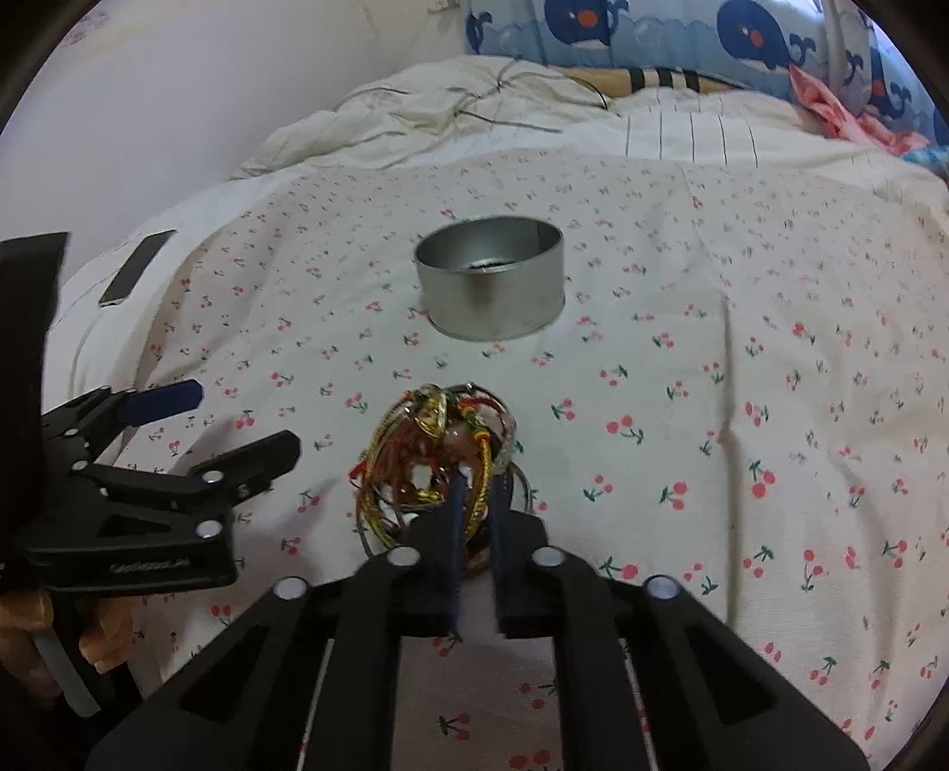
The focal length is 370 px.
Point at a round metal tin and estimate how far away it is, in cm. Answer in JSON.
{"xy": [489, 291], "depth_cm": 20.2}
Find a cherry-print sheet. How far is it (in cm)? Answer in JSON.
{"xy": [712, 415], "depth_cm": 15.4}
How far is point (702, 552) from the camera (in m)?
0.115
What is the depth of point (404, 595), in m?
0.069
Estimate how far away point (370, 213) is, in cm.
41.4
